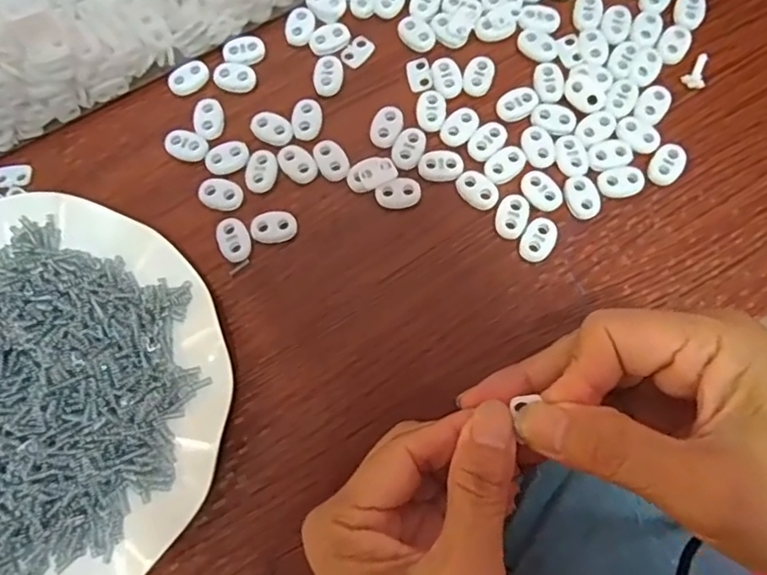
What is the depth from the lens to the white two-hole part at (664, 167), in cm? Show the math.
Opposite edges: (680, 146), (654, 184)
True size parallel to the image plane: about 2.3 cm
Apparent size = sqrt((680 - 654)^2 + (184 - 146)^2) = 46 px
Focal length: about 600 px
Depth = focal length * true size / apparent size = 600 * 2.3 / 46 = 30.0 cm
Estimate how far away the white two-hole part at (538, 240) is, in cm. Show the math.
Opposite edges: (549, 219), (525, 261)
True size parallel to the image plane: about 2.3 cm
Apparent size = sqrt((549 - 525)^2 + (261 - 219)^2) = 48 px
Depth = focal length * true size / apparent size = 600 * 2.3 / 48 = 28.8 cm
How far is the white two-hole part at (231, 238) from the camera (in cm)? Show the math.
Opposite edges: (233, 217), (233, 263)
True size parallel to the image plane: about 2.3 cm
Apparent size = 263 - 217 = 46 px
Depth = focal length * true size / apparent size = 600 * 2.3 / 46 = 30.0 cm
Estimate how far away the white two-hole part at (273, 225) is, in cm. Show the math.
Opposite edges: (250, 227), (297, 227)
True size parallel to the image plane: about 2.4 cm
Apparent size = 297 - 250 = 47 px
Depth = focal length * true size / apparent size = 600 * 2.4 / 47 = 30.6 cm
